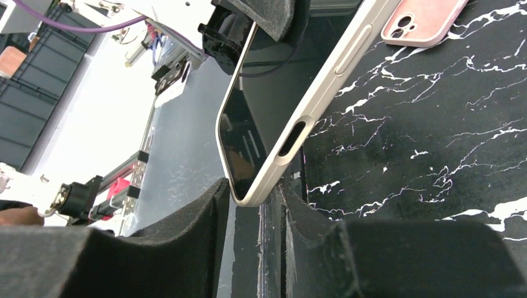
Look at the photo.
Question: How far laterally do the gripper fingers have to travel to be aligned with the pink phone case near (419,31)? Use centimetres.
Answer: 19.5 cm to the right

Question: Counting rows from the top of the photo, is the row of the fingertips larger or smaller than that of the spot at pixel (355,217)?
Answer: smaller

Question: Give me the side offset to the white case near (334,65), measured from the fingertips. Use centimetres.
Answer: 3.1 cm to the right

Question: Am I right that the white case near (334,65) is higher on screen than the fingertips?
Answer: yes

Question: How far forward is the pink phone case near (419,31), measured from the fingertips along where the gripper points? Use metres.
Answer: 0.226 m

